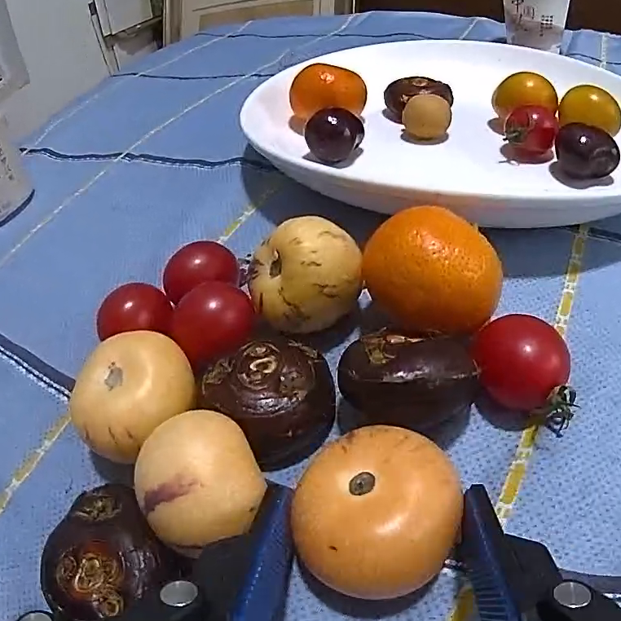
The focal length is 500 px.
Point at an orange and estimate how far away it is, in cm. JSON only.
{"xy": [431, 267], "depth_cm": 14.9}
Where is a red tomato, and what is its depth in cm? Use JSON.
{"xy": [137, 305], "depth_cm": 16.6}
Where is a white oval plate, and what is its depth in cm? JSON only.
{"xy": [463, 172], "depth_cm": 24.1}
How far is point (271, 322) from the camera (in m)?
0.17
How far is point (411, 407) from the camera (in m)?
0.14
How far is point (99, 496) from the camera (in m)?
0.12
